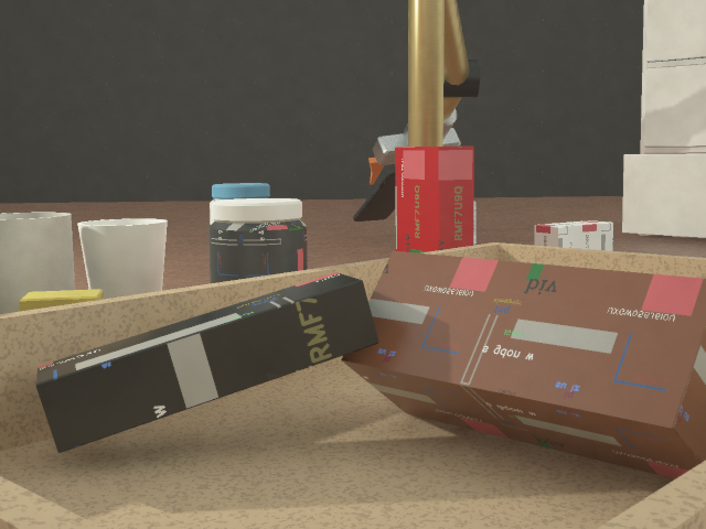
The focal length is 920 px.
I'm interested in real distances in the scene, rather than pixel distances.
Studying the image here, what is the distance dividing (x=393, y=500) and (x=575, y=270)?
0.14 m

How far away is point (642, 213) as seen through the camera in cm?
155.3

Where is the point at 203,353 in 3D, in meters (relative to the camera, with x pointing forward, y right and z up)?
(0.470, -0.076, -0.045)

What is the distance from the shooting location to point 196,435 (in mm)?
519

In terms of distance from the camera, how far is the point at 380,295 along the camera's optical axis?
52.0 cm

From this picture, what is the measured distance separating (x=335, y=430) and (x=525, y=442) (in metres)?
0.11

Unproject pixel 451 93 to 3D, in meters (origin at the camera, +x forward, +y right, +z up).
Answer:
(1.316, 0.142, 0.247)

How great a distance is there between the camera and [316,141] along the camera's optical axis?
2.91 meters

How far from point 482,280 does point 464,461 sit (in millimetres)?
94

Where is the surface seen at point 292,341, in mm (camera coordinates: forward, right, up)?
(485, -32, -40)

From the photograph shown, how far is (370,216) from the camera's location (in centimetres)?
163.2

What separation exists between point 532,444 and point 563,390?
0.09m

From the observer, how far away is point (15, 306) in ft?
2.36

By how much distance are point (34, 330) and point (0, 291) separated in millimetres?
231

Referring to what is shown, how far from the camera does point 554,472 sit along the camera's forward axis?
0.45 m

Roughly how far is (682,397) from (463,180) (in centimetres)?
49.6

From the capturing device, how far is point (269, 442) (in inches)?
19.88

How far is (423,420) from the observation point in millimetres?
540
